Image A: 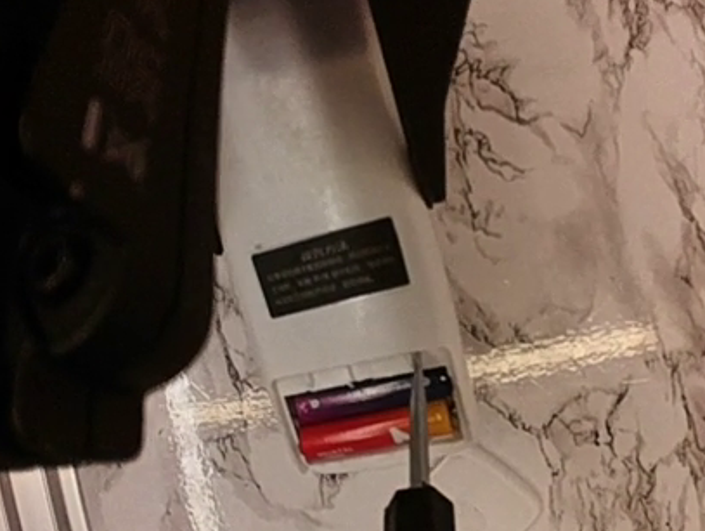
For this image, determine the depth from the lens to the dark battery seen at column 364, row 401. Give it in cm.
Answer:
Maybe 16 centimeters.
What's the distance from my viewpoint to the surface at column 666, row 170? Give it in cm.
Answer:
25 centimeters.
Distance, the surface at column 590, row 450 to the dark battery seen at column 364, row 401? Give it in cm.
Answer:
approx 14 centimeters
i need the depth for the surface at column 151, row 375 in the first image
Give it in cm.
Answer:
It's about 4 centimeters away.
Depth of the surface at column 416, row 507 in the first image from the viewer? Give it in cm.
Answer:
It's 10 centimeters away.
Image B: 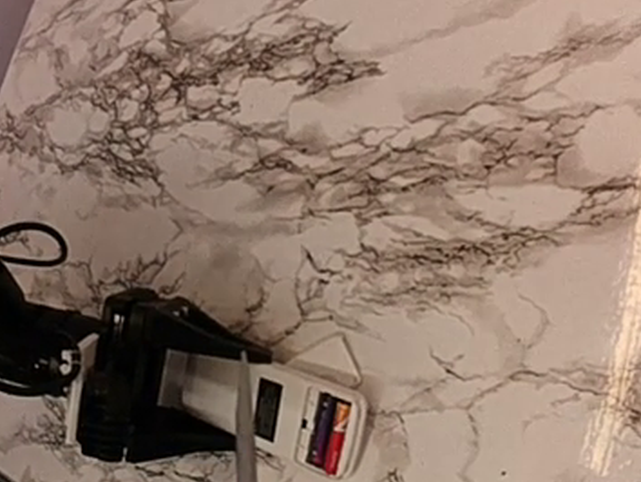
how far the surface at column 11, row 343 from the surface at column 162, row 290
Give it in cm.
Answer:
I get 14 centimeters.
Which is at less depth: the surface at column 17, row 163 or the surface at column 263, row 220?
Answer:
That would be the surface at column 263, row 220.
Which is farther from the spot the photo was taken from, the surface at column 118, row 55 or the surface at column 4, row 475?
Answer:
It would be the surface at column 118, row 55.
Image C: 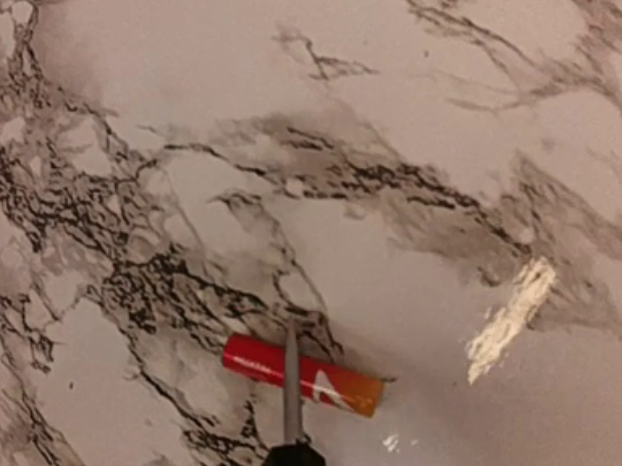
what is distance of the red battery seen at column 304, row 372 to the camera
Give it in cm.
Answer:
Somewhere near 14 centimeters.
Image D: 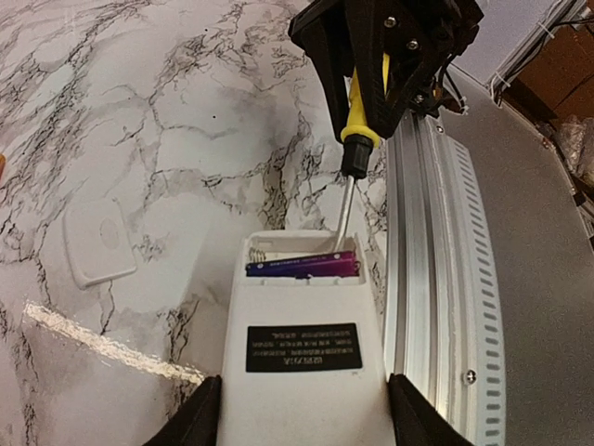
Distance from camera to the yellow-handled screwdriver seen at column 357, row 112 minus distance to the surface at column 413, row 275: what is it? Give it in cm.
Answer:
My estimate is -7 centimeters.
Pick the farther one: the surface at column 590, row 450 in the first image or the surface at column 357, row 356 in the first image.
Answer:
Probably the surface at column 590, row 450 in the first image.
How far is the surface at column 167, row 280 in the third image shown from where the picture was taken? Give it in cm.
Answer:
I'd say 16 centimeters.
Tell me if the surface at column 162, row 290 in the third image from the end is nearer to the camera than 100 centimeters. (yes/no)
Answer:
yes
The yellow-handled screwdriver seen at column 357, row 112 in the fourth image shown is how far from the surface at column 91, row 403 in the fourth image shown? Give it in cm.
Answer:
Straight line: 19 centimeters.
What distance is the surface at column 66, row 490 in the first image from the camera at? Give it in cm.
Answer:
Maybe 24 centimeters.
